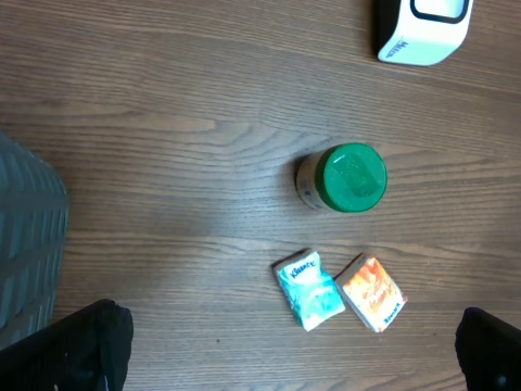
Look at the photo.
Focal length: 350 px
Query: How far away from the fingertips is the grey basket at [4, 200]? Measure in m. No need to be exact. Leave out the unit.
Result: 0.16
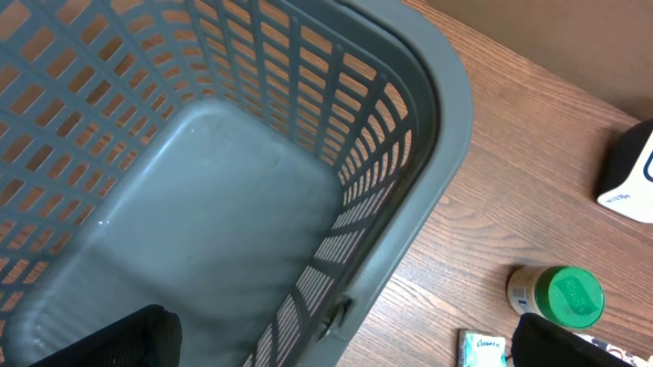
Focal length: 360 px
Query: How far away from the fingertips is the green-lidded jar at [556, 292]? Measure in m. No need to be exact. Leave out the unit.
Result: 0.38
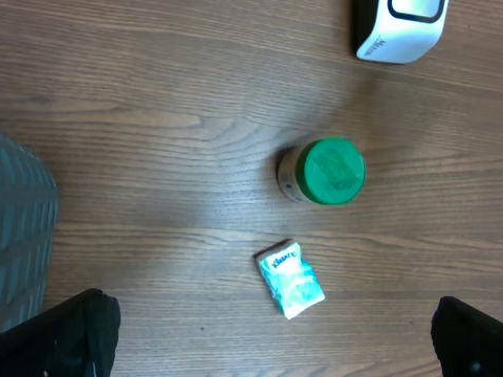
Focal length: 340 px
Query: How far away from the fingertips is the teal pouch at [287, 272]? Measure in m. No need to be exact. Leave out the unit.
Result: 0.28
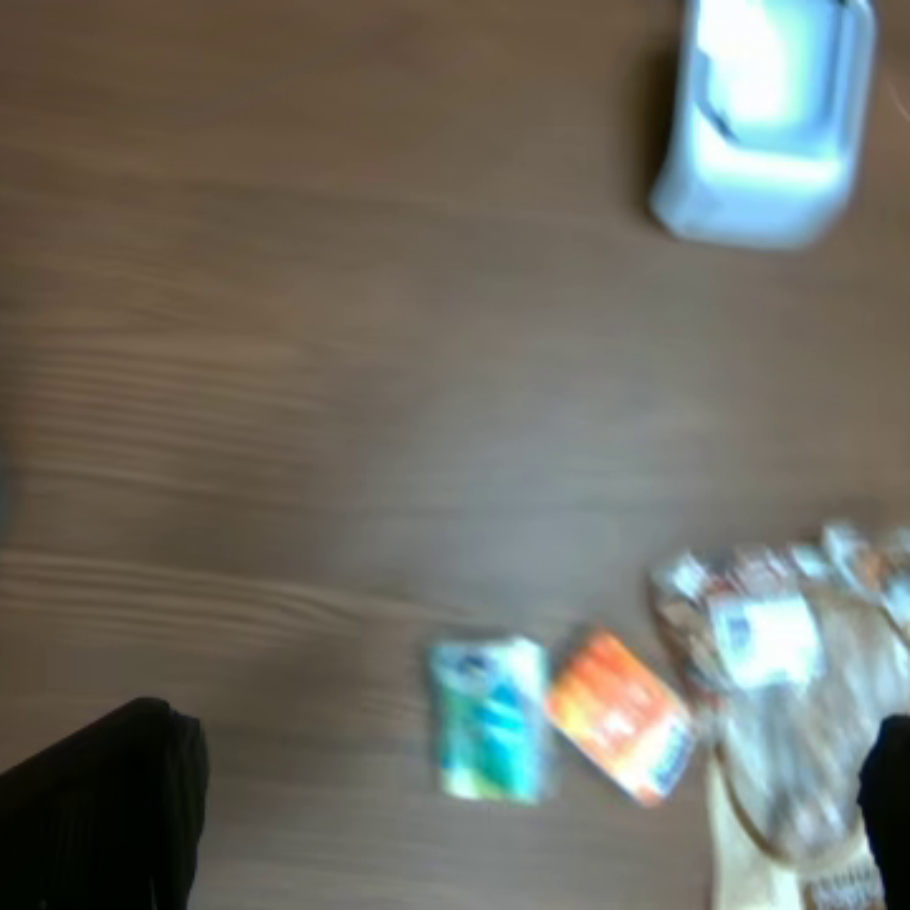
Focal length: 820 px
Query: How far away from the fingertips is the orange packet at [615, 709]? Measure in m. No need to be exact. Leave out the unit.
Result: 0.33
